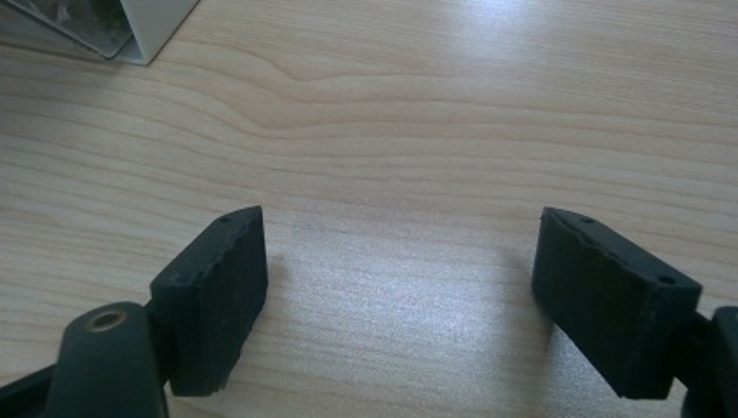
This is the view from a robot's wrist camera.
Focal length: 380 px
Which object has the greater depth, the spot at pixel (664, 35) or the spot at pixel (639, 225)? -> The spot at pixel (664, 35)
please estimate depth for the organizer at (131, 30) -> 142mm
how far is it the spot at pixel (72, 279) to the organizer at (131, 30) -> 95mm
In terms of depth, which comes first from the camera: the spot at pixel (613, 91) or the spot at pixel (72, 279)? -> The spot at pixel (72, 279)
